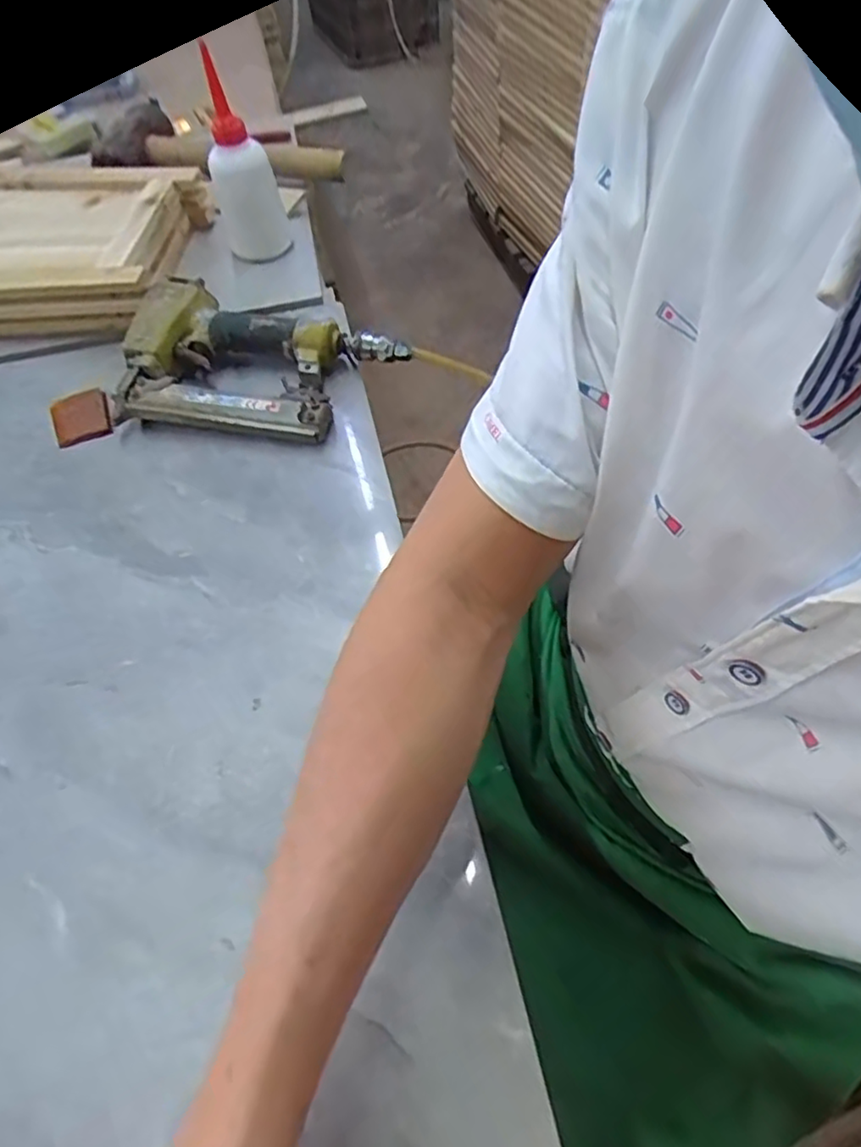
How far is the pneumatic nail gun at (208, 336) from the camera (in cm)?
55.3
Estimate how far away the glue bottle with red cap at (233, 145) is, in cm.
64.7
